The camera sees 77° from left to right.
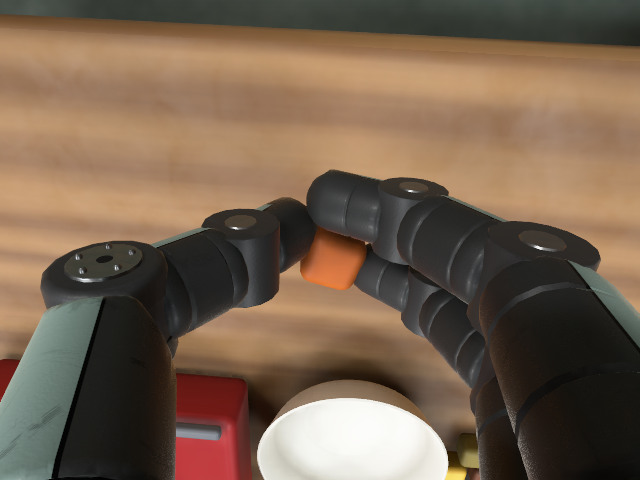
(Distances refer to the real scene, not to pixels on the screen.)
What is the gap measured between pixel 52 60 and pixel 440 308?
259 millimetres

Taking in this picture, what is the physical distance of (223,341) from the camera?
326 mm

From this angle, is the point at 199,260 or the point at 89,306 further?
the point at 199,260

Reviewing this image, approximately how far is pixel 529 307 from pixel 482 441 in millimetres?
38

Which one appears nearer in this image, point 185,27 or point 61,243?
point 185,27

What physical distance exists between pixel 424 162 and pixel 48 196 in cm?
25.5

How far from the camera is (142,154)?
259 millimetres

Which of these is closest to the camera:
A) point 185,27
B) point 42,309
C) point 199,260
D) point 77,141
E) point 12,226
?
point 199,260

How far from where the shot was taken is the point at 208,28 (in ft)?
0.75

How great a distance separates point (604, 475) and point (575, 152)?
9.58 inches

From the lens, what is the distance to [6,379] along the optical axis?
0.32 metres

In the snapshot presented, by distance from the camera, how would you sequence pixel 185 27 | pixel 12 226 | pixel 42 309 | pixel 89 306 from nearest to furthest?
pixel 89 306 → pixel 185 27 → pixel 12 226 → pixel 42 309

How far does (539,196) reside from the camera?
254mm

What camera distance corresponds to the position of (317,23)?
2.973 feet

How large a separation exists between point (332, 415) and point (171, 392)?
29.9cm

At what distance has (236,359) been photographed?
0.33 metres

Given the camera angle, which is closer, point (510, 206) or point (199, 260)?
point (199, 260)

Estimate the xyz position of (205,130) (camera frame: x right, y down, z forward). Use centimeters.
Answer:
(-7.1, -6.8, 24.9)

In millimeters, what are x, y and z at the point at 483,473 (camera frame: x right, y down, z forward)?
(34, 49, 83)

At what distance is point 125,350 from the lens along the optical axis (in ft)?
0.24

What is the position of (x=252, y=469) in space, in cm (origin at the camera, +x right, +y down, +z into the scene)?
(-6.7, 22.9, 39.8)

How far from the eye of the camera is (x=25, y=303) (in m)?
0.32

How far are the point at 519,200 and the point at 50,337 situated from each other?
25.8 centimetres
